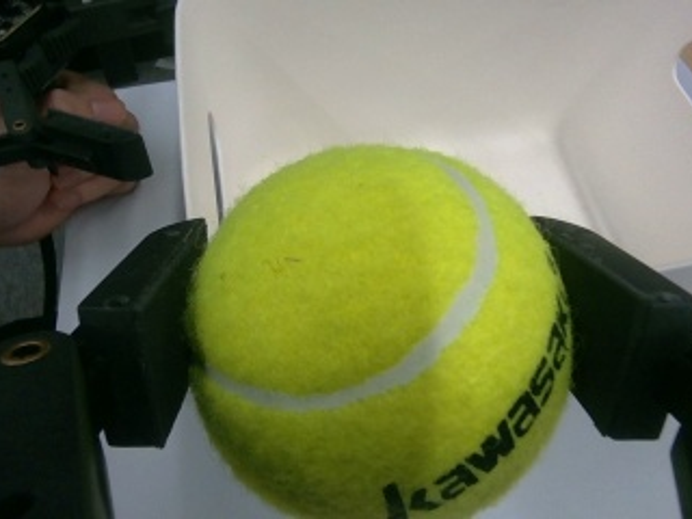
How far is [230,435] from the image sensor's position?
0.247 ft

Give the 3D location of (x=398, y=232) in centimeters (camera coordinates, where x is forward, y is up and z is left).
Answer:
(7.2, 0.4, -0.8)

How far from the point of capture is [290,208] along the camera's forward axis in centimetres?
7.8

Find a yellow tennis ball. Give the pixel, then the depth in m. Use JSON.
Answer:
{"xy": [373, 334], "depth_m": 0.067}

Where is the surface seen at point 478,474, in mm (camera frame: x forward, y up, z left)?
(70, -32, -20)

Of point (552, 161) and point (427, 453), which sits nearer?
point (427, 453)

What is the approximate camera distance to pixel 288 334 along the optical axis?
70 millimetres

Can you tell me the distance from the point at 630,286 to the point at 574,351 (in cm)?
1.9

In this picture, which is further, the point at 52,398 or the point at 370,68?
the point at 370,68

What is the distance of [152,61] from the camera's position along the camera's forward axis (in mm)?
255

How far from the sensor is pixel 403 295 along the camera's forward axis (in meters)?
0.068

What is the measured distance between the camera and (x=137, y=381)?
0.072 meters

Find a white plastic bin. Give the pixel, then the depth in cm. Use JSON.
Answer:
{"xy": [437, 98], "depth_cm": 31.0}

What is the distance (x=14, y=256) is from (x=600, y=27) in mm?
1209

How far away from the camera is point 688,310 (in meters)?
0.072

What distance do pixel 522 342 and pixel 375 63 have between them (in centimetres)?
24.4

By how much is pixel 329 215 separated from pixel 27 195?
0.824 feet

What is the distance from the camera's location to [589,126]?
322 millimetres

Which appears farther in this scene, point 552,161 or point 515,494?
point 552,161
